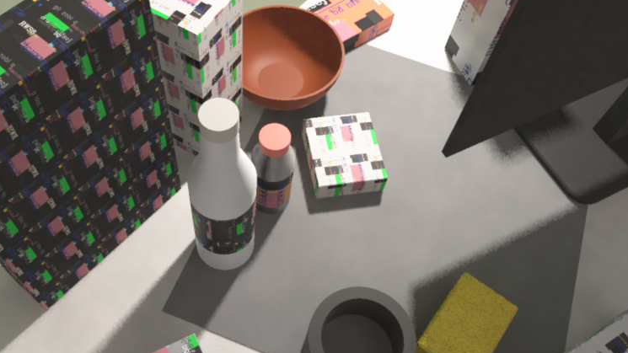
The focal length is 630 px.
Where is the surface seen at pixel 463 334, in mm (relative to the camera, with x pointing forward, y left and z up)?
(599, -139, -148)

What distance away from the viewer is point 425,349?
1.935ft

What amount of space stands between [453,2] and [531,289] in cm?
41.2

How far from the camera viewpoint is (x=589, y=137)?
2.518 feet

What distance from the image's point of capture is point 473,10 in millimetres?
748

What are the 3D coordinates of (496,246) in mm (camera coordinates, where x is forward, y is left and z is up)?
(693, -197, -76)

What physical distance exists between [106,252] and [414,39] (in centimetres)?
47.2

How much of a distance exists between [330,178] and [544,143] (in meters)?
0.268

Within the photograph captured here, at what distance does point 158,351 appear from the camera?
53.0 cm

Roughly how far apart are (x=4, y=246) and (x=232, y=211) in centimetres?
18.2

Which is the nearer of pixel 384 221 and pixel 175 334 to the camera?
pixel 175 334

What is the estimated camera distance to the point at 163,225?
2.189 ft

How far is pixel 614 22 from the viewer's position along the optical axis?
21.40 inches

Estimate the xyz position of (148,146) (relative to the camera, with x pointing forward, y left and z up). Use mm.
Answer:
(577, 152, 28)

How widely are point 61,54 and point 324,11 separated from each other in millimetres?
455

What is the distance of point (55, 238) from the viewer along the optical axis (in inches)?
21.33

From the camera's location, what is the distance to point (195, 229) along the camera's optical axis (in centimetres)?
60.3

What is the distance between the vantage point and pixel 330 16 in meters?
0.804

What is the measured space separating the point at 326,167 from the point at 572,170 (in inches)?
11.34
